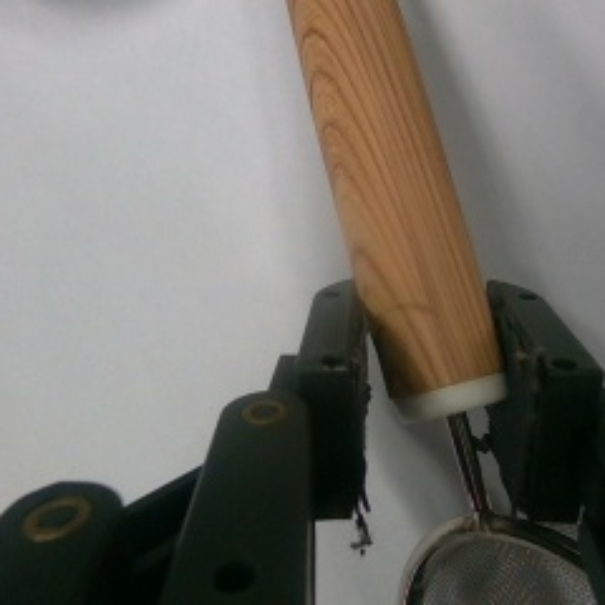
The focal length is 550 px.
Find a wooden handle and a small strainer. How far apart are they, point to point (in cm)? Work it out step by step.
Wooden handle: at (384, 155), depth ≈ 9.4 cm
Small strainer: at (490, 560), depth ≈ 9.1 cm
Difference in the image plane ≈ 7.1 cm
Depth difference = 9.4 − 9.1 = 0.3 cm
Total distance = √(difference in the image plane² + depth difference²) = √(7.1² + 0.3²) = 7.1 cm
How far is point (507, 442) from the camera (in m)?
0.087
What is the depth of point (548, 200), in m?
0.123
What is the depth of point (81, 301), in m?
0.132
